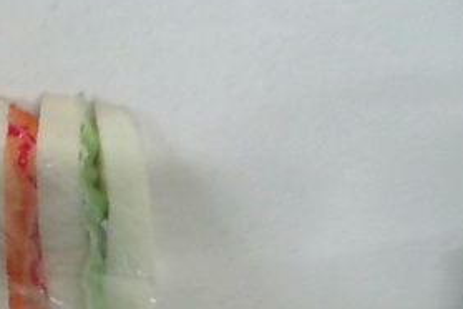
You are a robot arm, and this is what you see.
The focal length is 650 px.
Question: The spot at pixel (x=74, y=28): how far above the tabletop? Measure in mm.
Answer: 0 millimeters

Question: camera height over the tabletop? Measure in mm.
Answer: 201 millimeters

